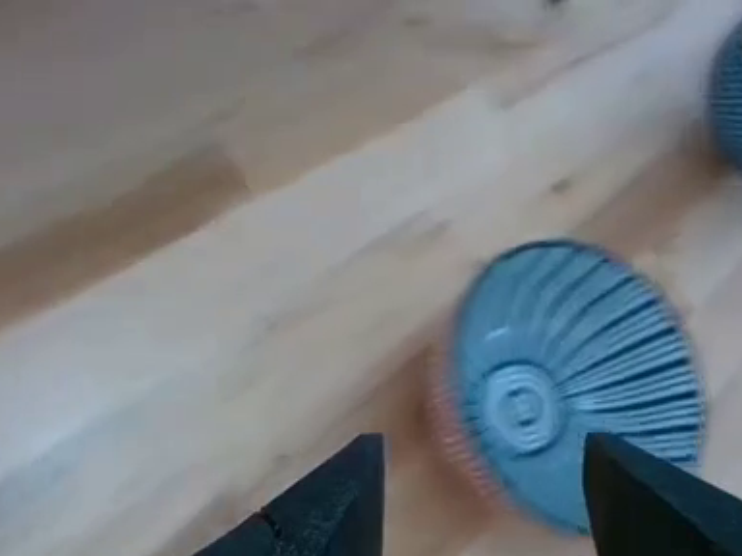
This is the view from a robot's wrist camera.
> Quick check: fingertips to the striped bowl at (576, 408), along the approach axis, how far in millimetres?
178
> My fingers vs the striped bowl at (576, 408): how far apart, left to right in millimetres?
right 60
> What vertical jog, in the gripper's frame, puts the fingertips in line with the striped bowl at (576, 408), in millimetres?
down 72
